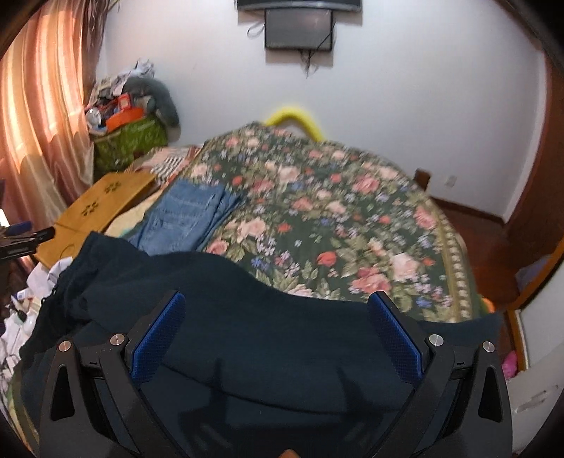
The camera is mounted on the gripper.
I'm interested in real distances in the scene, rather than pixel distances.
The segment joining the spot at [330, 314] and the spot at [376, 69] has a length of 138.8cm.
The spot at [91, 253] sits 32.5cm from the camera.
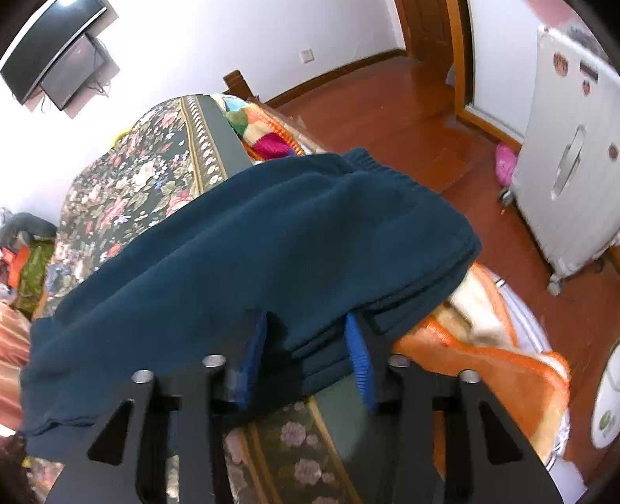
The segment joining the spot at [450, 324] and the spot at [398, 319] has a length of 5.6cm.
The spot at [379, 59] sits 143.1cm from the camera.
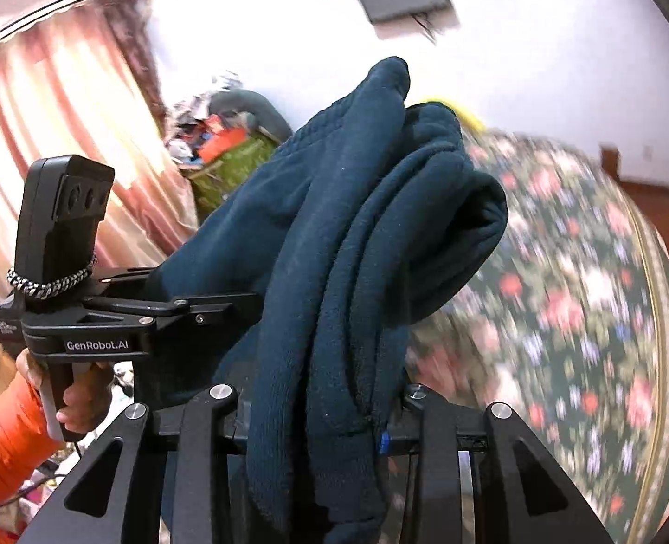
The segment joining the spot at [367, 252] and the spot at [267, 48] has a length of 174.2cm.
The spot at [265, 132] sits 153.6cm from the camera.
